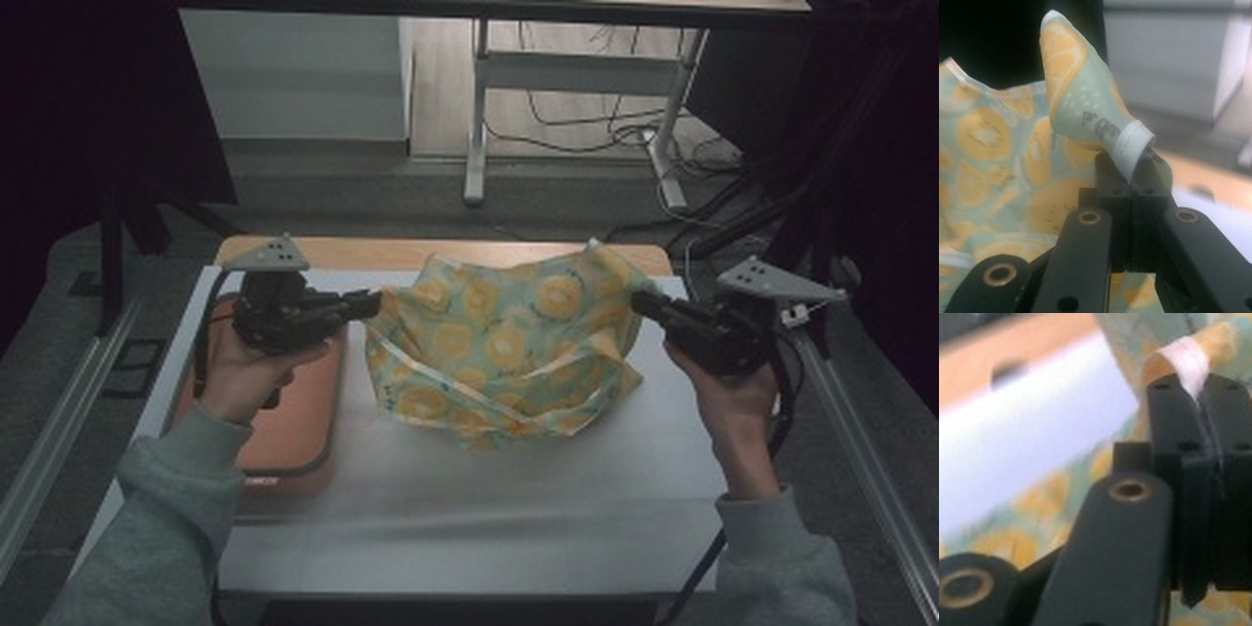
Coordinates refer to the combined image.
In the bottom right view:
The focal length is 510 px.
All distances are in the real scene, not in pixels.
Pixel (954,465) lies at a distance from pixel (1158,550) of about 365 mm.
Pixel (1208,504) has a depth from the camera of 88 mm.
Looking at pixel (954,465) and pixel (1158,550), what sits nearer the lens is pixel (1158,550).
